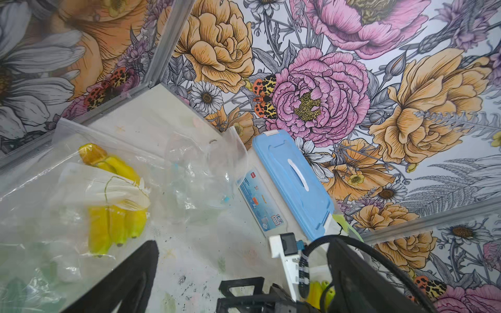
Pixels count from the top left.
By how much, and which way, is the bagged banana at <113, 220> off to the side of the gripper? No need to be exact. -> left: 226mm
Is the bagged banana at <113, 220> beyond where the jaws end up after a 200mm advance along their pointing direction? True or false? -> false
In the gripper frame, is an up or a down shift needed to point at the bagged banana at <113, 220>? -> down
